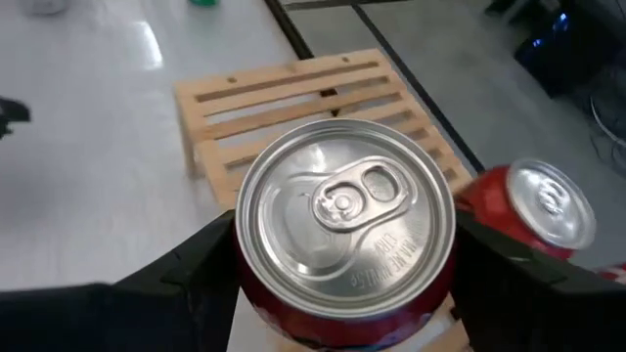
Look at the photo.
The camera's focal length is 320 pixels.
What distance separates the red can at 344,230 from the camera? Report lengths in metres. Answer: 0.082
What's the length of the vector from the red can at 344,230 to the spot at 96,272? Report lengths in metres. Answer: 0.387
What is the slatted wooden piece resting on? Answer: A pale, shiny surface
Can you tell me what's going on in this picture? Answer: A dark gripper holds a drink can seen from above, with a slatted wooden stand behind it and another can off to the right.
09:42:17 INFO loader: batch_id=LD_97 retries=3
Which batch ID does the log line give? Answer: The log line gives the batch ID as LD_97.
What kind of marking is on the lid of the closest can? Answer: Small stamped lettering
